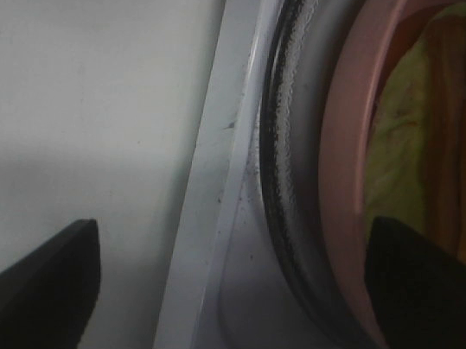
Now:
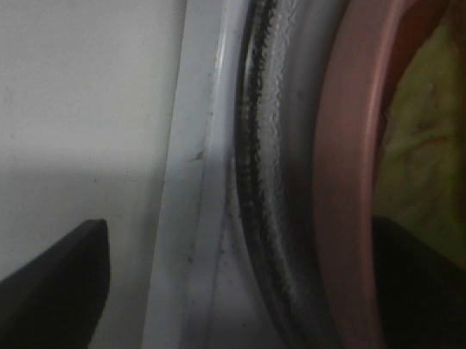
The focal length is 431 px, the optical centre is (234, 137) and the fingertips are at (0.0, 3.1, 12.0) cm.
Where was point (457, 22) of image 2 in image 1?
[430, 40]
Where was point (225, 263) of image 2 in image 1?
[242, 208]
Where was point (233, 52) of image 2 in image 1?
[263, 49]
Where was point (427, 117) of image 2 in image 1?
[404, 106]
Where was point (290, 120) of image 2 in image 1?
[298, 104]
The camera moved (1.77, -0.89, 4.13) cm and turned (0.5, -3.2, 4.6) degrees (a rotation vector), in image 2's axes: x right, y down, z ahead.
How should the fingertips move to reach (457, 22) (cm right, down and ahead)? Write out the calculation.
Match in image 1: (430, 40)
Lens distortion: small
Corrected for the turn = (430, 40) rotated by (-0.5, 3.2, -4.6) degrees = (451, 25)
Parallax in x = 451 - 457 = -6 px, too small to triangulate
Depth by eye: about 13.8 cm
Right of the camera = (x - centre x) * depth / focal length = (457 - 234) * 13.8 / 431 = 7.1 cm
Down from the camera = (y - centre y) * depth / focal length = (22 - 137) * 13.8 / 431 = -3.7 cm
Offset = (right, down, depth) - fingertips = (7.1, -3.7, 13.8) - (0.0, 3.1, 12.0) = (7.1, -6.8, 1.8) cm
Between the fingers? no
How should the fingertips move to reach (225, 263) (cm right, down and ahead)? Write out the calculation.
Match in image 1: (242, 208)
Lens distortion: small
Corrected for the turn = (242, 208) rotated by (-0.5, 3.2, -4.6) degrees = (272, 210)
Parallax in y = 210 - 263 = -53 px
Pixels from centre = 210 - 137 = 73 px
Depth = (focal length * move down - pixels from centre * move ahead) / parallax = (431 * (-0.89) - 73 * 4.13) / (-53) = (-383.59 - 301.49) / (-53) = -685.08 / (-53) = 12.9 cm
Right of the camera = (x - centre x) * depth / focal length = (225 - 234) * 12.9 / 431 = -0.3 cm
Down from the camera = (y - centre y) * depth / focal length = (263 - 137) * 12.9 / 431 = 3.8 cm
Offset = (right, down, depth) - fingertips = (-0.3, 3.8, 12.9) - (0.0, 3.1, 12.0) = (-0.3, 0.7, 0.9) cm
Between the fingers? maybe
